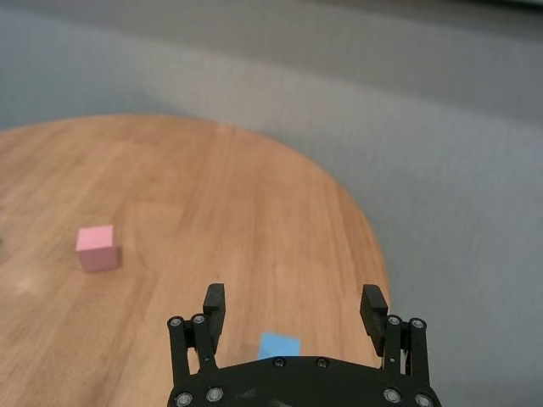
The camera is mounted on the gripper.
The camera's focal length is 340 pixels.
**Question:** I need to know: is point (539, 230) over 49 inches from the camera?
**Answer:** No.

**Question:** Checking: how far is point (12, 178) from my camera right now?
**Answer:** ~41.4 centimeters.

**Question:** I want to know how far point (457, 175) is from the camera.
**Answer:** ~53.0 centimeters.

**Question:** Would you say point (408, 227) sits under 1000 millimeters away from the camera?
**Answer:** Yes.

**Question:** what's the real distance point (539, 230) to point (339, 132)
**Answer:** ~36.4 centimeters.

